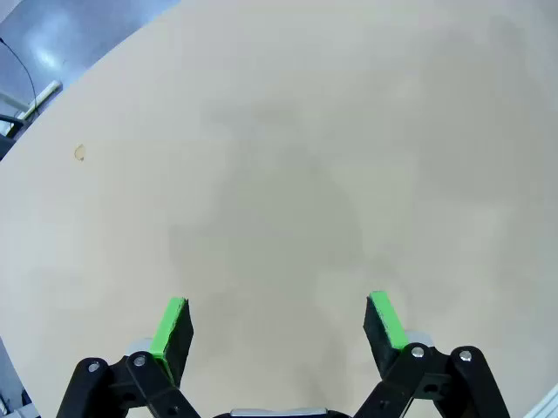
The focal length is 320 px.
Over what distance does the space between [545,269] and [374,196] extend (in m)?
0.19

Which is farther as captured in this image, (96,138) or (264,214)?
(96,138)

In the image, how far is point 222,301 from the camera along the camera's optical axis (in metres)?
0.25

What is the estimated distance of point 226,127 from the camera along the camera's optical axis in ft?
0.89

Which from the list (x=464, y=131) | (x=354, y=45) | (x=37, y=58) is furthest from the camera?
(x=37, y=58)

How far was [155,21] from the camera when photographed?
298 mm

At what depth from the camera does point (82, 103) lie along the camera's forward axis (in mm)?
296

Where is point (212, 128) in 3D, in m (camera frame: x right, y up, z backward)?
(-0.058, 0.079, -0.272)

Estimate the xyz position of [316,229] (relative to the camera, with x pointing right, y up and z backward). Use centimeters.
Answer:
(3.2, -1.1, -25.2)

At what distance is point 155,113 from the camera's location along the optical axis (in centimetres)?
28.1

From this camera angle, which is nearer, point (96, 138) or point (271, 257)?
point (271, 257)

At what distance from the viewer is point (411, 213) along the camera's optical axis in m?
0.24

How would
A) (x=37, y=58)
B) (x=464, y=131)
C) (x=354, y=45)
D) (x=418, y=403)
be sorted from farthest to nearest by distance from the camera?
1. (x=37, y=58)
2. (x=354, y=45)
3. (x=464, y=131)
4. (x=418, y=403)

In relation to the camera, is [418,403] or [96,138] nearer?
[418,403]

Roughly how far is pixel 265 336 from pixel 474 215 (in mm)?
206

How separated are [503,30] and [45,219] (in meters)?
0.56

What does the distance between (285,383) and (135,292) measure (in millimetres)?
155

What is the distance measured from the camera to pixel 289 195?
257 millimetres

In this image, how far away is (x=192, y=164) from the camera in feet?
0.89

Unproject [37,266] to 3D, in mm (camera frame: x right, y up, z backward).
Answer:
(-267, -57, -278)

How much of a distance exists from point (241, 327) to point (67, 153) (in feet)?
0.85

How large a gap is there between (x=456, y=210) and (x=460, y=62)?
0.505ft

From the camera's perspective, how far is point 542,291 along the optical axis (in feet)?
0.72
